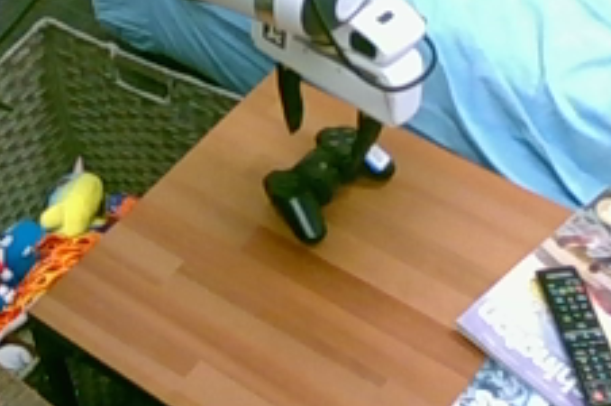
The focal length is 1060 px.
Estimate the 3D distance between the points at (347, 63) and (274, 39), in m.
0.098
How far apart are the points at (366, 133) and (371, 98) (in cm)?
5.5
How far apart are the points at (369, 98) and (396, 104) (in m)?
0.038
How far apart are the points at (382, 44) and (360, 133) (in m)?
0.137
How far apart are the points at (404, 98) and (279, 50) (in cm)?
15.9
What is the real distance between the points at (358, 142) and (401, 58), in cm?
12.8
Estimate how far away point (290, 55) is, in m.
1.094
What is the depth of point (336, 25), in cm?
90.1
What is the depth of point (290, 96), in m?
1.141
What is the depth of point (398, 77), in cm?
99.3
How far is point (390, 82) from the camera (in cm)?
99.4
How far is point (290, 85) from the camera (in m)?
1.131
